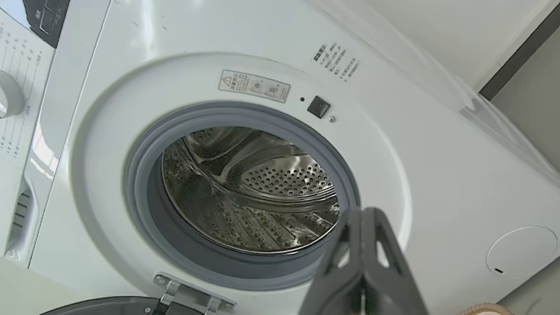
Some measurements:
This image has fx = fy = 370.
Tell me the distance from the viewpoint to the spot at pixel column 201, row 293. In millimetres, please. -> 678 mm.
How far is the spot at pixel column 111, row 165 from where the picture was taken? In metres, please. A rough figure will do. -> 0.57 m.
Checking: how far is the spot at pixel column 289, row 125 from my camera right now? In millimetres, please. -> 496 mm.
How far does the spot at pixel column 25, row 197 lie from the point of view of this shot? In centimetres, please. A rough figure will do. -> 60 cm.
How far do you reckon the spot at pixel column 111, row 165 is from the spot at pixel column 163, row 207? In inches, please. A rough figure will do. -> 4 in.
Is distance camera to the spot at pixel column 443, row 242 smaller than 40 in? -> Yes.
